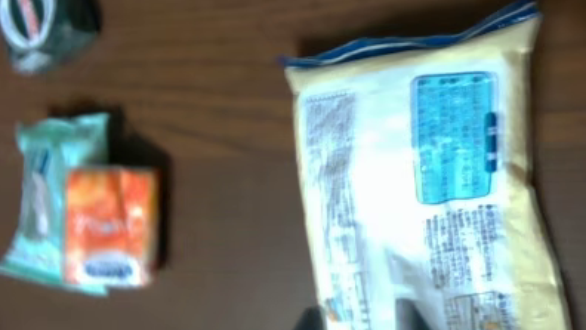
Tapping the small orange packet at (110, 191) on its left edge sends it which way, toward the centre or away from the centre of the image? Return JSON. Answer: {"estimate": "toward the centre"}
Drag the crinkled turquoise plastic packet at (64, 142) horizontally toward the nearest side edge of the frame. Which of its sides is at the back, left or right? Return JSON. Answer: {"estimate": "right"}
